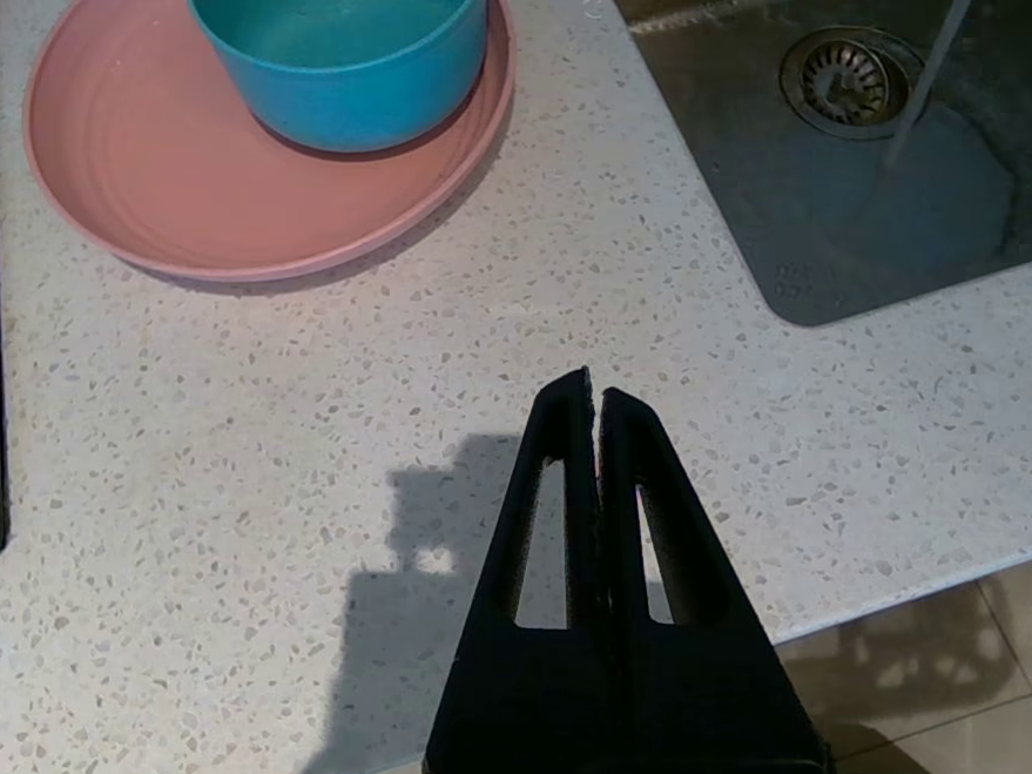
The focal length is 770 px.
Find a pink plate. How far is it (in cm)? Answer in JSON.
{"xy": [216, 203], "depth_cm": 31.4}
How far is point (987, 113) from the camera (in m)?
0.318
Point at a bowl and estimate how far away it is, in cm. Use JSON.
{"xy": [352, 72], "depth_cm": 27.6}
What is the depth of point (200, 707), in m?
0.245
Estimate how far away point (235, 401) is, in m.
0.282
